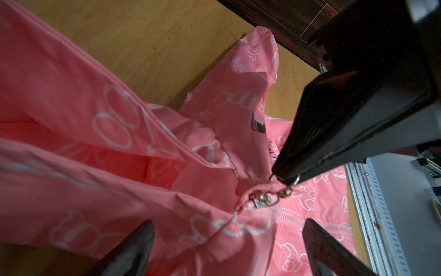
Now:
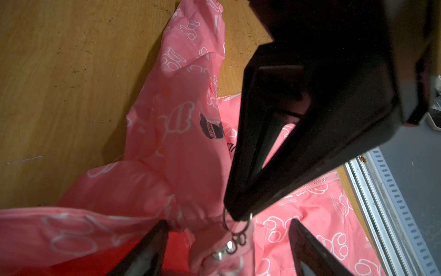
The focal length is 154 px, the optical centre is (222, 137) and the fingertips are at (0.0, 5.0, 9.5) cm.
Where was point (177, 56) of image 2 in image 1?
[242, 65]
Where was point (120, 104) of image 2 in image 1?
[180, 87]
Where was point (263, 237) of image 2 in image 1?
[279, 260]
